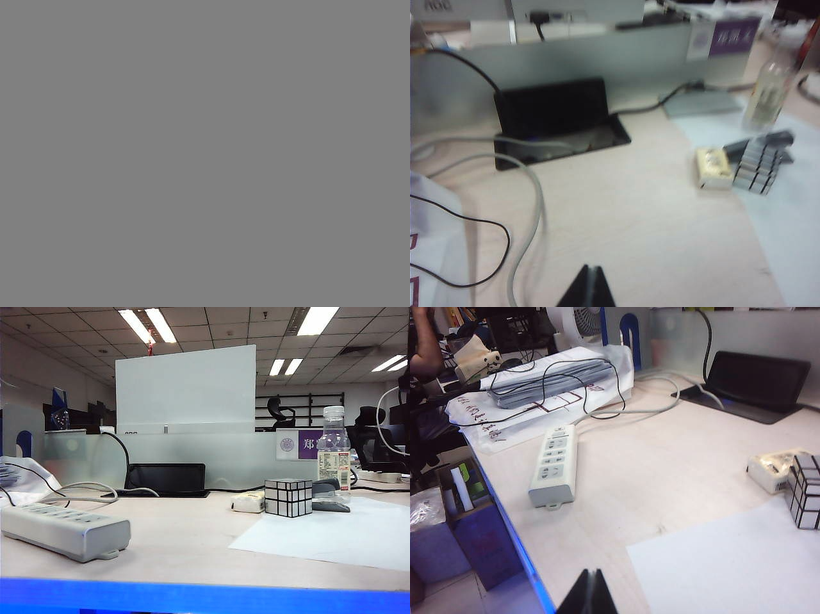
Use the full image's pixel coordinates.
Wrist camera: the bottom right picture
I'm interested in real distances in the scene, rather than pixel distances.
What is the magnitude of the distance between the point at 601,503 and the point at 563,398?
1.275ft

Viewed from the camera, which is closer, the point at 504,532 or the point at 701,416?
the point at 701,416

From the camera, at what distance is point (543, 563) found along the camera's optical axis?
0.313 meters

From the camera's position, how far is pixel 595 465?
1.559ft

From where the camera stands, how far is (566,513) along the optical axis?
1.247 ft

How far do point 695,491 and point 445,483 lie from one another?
1.211 m

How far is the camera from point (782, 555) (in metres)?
0.286

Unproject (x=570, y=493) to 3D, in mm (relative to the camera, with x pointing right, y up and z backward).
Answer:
(-64, -45, -388)

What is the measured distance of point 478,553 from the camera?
1158 mm

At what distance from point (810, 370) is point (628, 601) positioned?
56.3cm

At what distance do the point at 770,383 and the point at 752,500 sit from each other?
352mm

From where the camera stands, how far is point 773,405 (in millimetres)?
589

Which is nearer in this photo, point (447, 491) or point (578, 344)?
point (578, 344)

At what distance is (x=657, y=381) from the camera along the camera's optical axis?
821 millimetres

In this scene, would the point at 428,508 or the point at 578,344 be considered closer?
the point at 578,344

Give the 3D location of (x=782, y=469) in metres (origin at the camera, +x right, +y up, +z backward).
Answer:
(0.199, -0.012, -0.356)

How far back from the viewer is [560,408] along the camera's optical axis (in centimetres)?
65.9

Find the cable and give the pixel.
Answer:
[628, 410]
